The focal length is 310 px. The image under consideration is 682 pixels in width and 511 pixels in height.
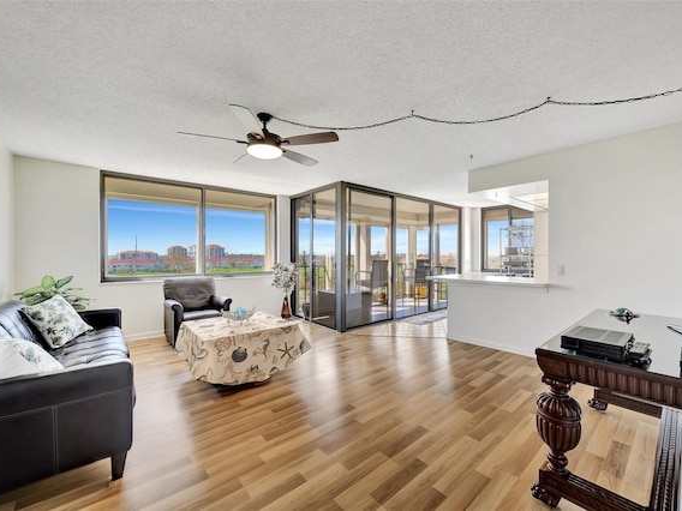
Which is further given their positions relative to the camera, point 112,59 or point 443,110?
point 443,110

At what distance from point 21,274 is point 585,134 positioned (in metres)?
6.77

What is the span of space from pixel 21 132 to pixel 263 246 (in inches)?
143

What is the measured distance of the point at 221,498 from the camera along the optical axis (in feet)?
5.30

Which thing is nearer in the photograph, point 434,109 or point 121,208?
point 434,109

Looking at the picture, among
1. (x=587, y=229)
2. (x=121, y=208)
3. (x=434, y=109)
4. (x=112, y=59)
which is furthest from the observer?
(x=121, y=208)

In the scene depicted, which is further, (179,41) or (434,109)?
(434,109)

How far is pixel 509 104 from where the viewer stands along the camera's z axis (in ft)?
7.97

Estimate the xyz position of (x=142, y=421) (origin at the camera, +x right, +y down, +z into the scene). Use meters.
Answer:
(-1.52, 1.27, 2.37)

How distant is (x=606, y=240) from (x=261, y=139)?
3.65 metres

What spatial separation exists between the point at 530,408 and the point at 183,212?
546 cm

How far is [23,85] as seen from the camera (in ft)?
7.38

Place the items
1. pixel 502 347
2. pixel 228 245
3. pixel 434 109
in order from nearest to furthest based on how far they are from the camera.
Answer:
pixel 434 109 < pixel 502 347 < pixel 228 245

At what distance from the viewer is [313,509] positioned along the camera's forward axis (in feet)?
5.04

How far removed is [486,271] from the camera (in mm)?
7698

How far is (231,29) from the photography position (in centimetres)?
165

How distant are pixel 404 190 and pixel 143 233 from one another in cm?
451

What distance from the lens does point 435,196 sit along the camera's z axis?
20.8 ft

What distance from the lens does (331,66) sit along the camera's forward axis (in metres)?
1.97

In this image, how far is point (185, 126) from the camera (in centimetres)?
292

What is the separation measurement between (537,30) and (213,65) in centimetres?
191

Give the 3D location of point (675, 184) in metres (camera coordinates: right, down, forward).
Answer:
(3.15, -0.67, 2.79)

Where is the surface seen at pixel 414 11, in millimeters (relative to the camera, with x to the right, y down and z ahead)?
(369, -1217, 1509)
